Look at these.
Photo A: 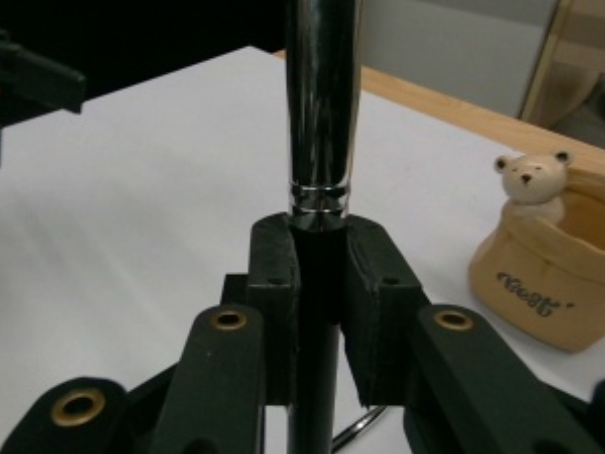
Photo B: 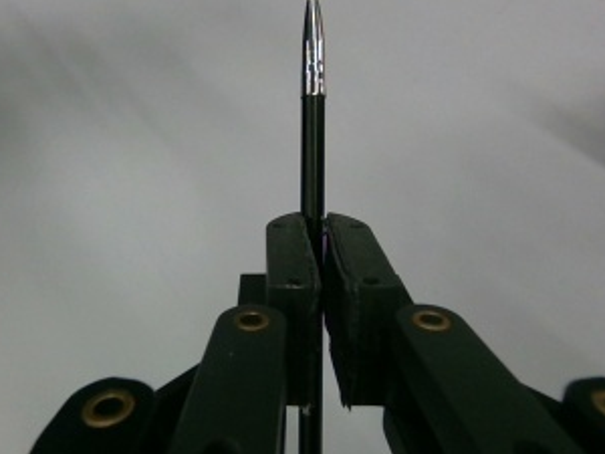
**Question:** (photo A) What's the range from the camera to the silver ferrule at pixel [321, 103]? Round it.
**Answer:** The range from the camera to the silver ferrule at pixel [321, 103] is 8 centimetres.

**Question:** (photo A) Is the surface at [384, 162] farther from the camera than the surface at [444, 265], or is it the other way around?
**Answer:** Given the surface at [384, 162] and the surface at [444, 265], the farther one from the lens is the surface at [384, 162].

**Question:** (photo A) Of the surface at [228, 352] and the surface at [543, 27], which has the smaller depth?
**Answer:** Looking at the surface at [228, 352] and the surface at [543, 27], the camera sits closer to the surface at [228, 352].

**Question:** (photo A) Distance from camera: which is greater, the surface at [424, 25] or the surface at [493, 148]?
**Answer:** Given the surface at [424, 25] and the surface at [493, 148], the farther one from the lens is the surface at [424, 25].

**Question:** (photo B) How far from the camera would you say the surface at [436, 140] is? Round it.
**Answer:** The depth of the surface at [436, 140] is 22 centimetres.

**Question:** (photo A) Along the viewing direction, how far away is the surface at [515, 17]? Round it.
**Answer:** The depth of the surface at [515, 17] is 130 centimetres.

